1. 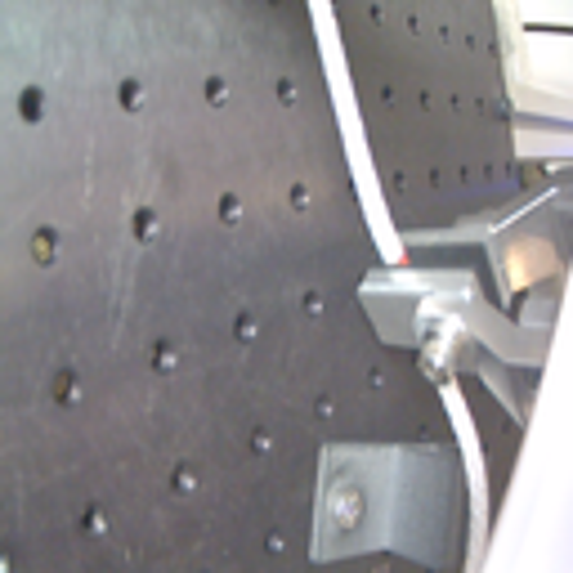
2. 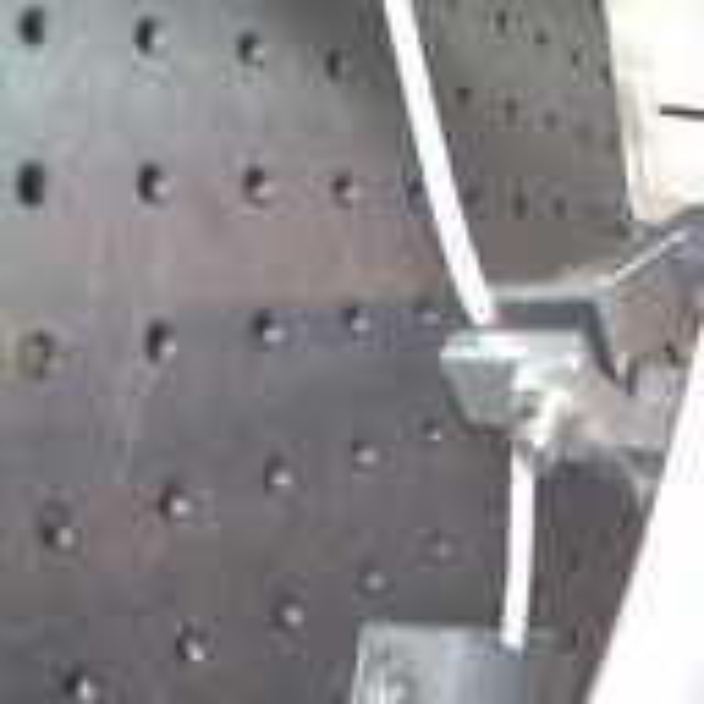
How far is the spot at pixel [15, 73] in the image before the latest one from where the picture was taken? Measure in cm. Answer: It's about 9.0 centimetres away.
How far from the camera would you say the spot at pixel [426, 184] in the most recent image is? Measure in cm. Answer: 15.6 centimetres.
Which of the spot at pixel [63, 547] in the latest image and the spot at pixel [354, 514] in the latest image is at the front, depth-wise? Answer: The closer one is the spot at pixel [63, 547] in the latest image.
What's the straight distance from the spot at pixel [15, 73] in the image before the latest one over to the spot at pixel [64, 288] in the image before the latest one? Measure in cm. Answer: Estimated: 3.8 centimetres.
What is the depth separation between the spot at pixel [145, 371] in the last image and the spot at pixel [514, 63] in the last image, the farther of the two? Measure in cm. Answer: Just about 7.5 centimetres.
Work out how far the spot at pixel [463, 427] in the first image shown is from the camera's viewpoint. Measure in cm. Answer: Estimated at 15.3 centimetres.
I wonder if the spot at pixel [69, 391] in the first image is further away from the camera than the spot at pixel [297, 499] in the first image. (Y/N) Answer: N
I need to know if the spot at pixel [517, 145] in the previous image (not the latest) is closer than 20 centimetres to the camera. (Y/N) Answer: N
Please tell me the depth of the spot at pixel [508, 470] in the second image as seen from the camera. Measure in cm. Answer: 17.7 centimetres or so.
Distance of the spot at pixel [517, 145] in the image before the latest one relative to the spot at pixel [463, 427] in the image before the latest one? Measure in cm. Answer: Around 18.0 centimetres.
